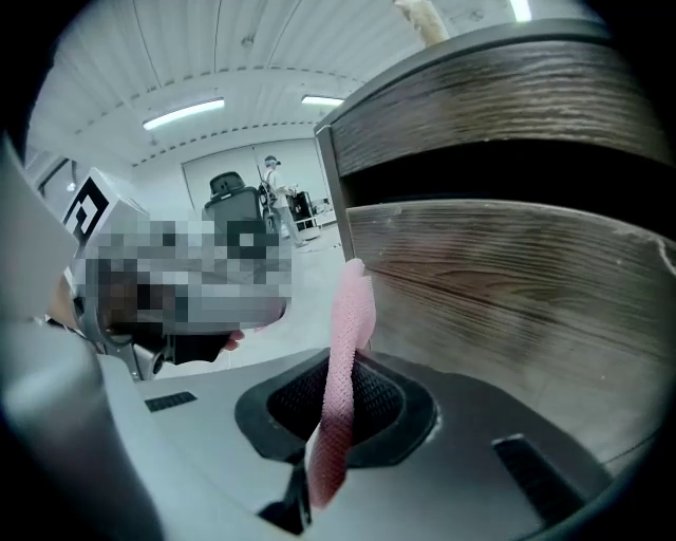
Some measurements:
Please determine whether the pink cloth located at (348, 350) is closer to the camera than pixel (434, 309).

yep

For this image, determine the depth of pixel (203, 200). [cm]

approx. 283.5 centimeters

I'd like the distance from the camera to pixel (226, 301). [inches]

approx. 3.4 inches

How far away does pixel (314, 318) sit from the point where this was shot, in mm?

approx. 1041 millimeters

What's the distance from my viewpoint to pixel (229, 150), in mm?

approx. 2780 millimeters

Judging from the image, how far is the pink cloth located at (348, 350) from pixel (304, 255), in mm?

approx. 2362 millimeters

